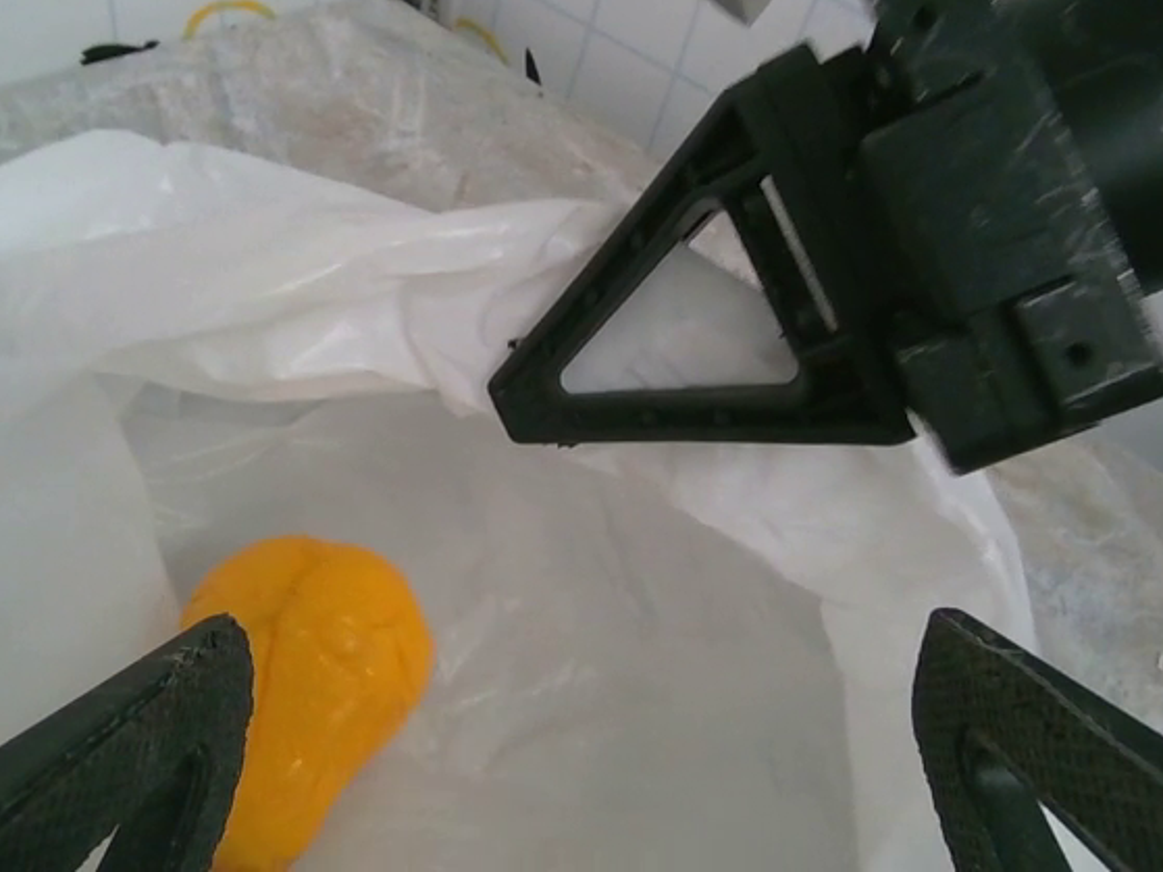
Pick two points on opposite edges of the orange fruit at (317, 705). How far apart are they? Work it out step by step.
True size ≈ 7.4 cm
Endpoints: (295, 538), (331, 806)
Size in pixels = √((331 - 295)² + (806 - 538)²) = 270 px
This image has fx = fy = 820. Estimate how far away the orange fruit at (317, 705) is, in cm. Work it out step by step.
Distance from the camera = focal length · true size / size in pixels = 820 · 7.4 / 270 = 22.5 cm
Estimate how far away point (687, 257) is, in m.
0.160
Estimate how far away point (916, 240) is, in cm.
10.6
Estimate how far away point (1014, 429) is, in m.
0.107
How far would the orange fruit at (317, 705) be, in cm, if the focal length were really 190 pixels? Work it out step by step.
Distance from the camera = focal length · true size / size in pixels = 190 · 7.4 / 270 = 5.2 cm
